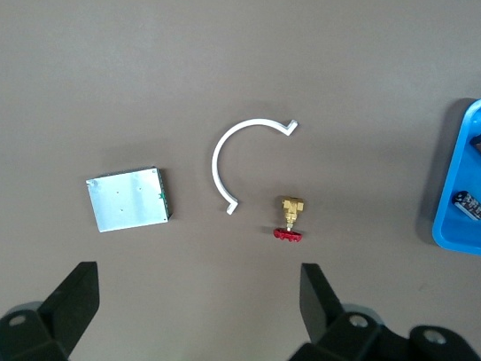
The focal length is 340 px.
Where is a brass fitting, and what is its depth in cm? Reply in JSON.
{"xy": [293, 206], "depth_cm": 59.5}
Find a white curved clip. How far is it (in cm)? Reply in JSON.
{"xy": [256, 121], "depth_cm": 59.2}
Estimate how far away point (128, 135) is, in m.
0.622
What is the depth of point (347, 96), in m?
0.586
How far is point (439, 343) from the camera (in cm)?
9.2
